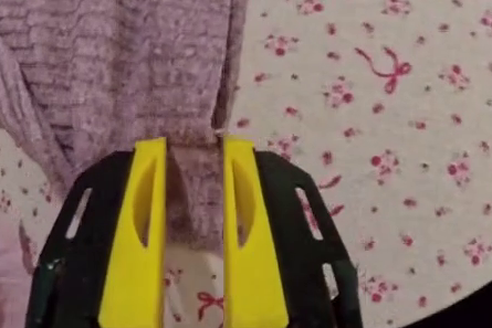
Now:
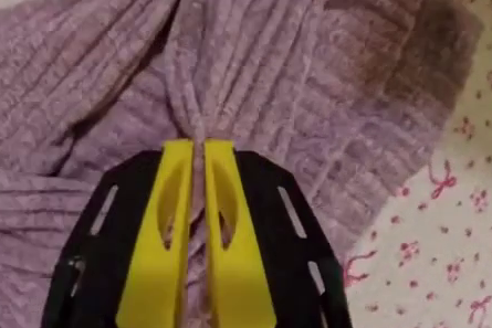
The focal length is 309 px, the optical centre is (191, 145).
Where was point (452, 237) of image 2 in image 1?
out of view
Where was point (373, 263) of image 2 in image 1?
out of view
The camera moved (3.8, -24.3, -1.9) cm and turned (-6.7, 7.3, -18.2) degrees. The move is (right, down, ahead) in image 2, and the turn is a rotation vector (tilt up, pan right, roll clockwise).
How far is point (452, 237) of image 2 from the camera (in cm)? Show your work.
Same point in image 1: out of view, so can't triangulate
Estimated depth: about 17.2 cm
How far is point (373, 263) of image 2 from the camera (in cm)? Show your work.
Same point in image 1: out of view, so can't triangulate
Estimated depth: about 18.2 cm
